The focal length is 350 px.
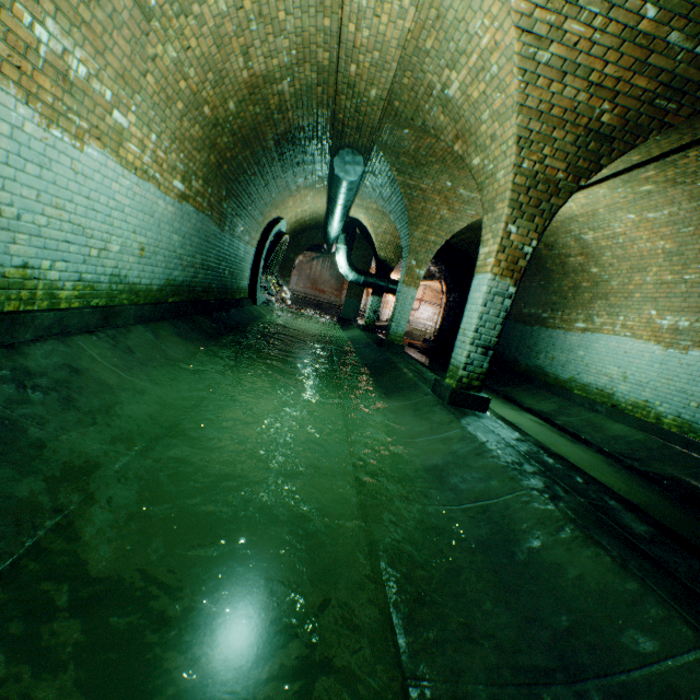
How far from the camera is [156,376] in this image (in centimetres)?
385

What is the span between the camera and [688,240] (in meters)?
6.59

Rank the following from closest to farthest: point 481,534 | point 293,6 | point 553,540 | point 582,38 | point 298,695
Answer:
point 298,695 < point 553,540 < point 481,534 < point 582,38 < point 293,6

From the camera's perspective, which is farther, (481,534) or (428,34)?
(428,34)

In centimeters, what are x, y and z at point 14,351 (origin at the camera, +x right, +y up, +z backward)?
(-263, -1, -274)

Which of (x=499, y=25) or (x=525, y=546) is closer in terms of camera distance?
(x=525, y=546)

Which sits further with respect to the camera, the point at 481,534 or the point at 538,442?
the point at 538,442

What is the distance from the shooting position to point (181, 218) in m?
5.57

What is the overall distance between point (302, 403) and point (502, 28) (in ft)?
15.4

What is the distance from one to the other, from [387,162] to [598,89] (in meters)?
4.70

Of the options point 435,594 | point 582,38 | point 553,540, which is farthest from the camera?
point 582,38

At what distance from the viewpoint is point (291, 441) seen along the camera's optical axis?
355 cm

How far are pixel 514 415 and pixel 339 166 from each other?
6.60 meters

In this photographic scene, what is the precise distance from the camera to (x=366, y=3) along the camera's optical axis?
3906 mm

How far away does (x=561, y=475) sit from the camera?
10.5 ft

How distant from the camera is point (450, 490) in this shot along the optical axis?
2912 mm

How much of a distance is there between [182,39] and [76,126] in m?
1.68

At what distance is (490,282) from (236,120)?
4863 mm

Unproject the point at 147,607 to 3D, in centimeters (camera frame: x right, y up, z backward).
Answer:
(-89, -113, -153)

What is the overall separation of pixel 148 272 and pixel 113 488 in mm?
3689

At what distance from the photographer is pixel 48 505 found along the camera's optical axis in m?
1.77

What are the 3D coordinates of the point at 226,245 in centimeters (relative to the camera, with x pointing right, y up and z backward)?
(-295, 250, -839)

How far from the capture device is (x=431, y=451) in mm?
3617
